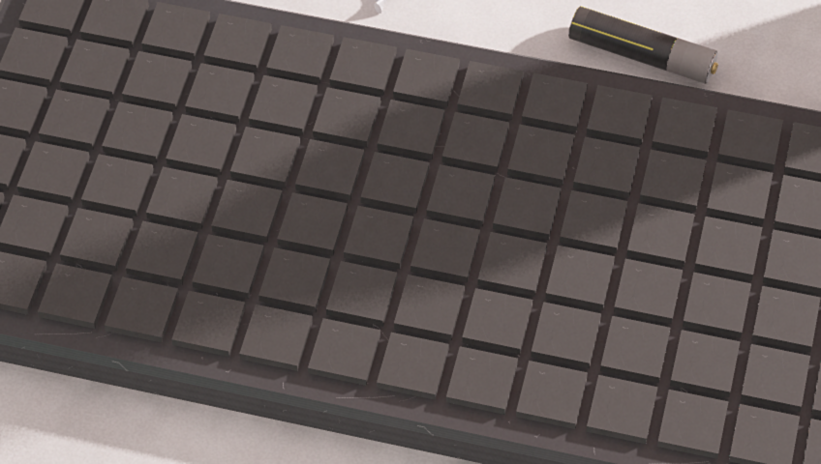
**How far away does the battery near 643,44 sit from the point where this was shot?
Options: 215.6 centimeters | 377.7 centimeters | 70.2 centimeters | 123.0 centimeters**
70.2 centimeters

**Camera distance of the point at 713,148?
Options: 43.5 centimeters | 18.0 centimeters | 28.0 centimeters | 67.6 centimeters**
67.6 centimeters

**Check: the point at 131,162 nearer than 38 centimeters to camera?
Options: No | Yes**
No

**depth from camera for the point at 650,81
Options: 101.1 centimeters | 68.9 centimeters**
68.9 centimeters

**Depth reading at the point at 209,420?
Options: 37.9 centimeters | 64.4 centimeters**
64.4 centimeters

